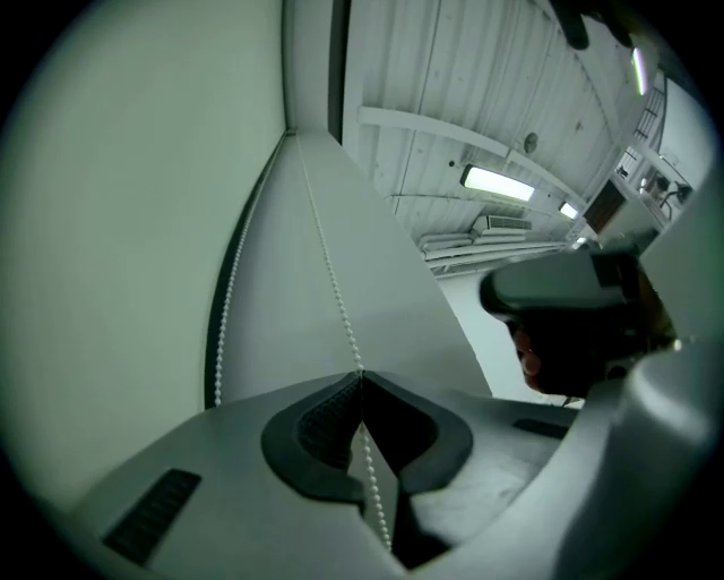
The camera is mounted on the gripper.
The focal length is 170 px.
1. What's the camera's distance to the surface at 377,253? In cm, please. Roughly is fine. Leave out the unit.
20
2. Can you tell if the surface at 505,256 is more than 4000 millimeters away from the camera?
no
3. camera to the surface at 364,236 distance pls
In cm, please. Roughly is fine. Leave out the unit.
22
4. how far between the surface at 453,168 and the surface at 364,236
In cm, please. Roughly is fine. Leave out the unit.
192
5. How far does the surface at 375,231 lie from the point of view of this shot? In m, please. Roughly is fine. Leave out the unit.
0.23
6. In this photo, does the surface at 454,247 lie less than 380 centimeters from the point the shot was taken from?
yes
